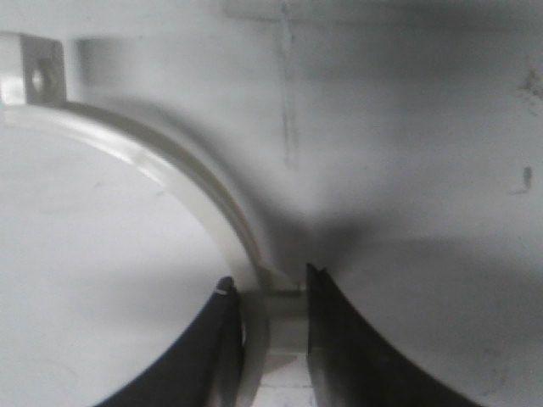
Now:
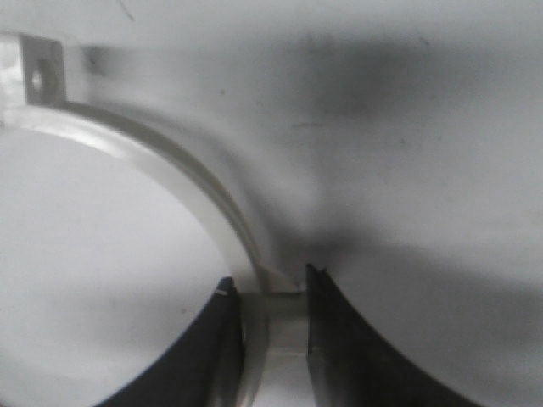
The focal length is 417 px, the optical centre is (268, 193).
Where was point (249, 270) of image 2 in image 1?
moved
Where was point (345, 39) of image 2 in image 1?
out of view
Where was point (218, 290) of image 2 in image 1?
on the gripper
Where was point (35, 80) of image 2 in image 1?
moved
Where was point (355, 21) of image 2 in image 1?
out of view
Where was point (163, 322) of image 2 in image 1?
out of view
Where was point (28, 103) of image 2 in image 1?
moved
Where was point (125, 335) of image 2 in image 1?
out of view
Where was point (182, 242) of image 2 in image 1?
out of view
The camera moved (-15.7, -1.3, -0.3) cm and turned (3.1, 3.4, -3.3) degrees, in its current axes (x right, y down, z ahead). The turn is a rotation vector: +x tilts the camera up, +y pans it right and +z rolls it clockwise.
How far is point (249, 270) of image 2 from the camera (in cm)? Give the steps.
Match in image 1: it moved, so can't triangulate
Depth ~ 11.3 cm
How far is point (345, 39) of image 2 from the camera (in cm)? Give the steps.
Match in image 1: out of view, so can't triangulate
Depth ~ 12.3 cm
